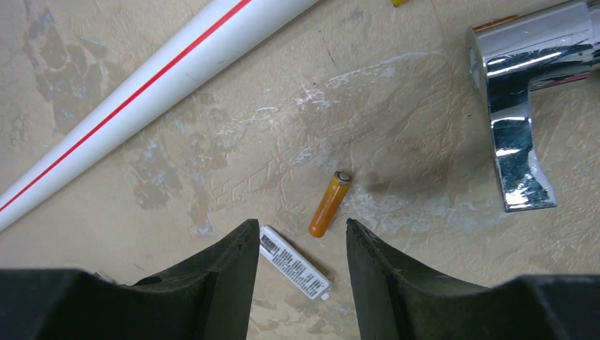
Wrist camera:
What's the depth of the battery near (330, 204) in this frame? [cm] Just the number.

16.5

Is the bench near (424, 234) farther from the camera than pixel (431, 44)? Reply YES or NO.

YES

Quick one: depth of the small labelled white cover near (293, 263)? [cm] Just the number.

20.0

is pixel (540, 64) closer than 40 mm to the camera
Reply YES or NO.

NO

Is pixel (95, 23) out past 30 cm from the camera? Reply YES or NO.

NO

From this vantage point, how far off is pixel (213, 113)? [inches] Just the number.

7.0

